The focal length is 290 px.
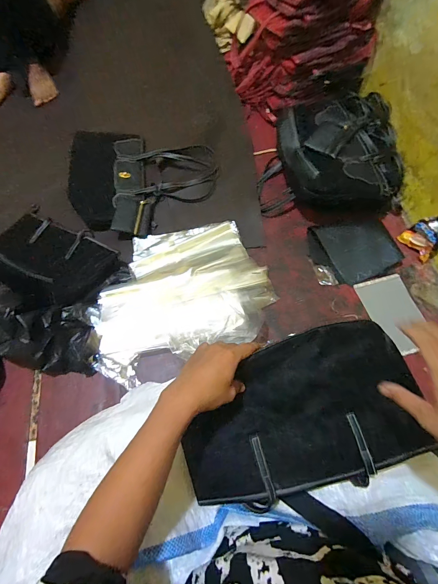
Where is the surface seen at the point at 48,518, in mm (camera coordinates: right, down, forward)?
(-245, 325, 409)

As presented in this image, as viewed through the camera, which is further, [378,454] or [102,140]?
[102,140]

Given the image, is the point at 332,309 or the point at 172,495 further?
the point at 332,309

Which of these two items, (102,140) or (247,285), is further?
(102,140)

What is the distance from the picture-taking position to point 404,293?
2.701ft

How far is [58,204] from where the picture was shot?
900mm

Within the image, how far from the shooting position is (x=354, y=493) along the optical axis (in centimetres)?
44.9

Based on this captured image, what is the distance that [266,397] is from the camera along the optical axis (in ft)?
1.525

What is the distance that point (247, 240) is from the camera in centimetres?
88.2

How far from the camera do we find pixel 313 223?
89.0 cm

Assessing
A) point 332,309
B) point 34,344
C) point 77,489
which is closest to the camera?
point 77,489

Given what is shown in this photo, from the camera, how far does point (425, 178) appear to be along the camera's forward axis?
33.69 inches

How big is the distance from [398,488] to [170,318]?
52.9 cm

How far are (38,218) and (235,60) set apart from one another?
3.192 ft

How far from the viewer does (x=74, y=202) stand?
89.5 cm

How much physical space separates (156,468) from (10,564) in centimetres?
27.6

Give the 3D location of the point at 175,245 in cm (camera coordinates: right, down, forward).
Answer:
(-13.2, -13.7, 86.5)

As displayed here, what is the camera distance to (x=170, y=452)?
34.8 centimetres

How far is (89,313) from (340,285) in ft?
2.203

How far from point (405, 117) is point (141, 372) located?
1.028 m

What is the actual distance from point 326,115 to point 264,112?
27.3cm

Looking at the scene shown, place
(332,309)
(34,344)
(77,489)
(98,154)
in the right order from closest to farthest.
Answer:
(77,489) < (34,344) < (332,309) < (98,154)

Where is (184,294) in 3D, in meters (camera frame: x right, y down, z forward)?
(-0.091, 0.007, 0.748)
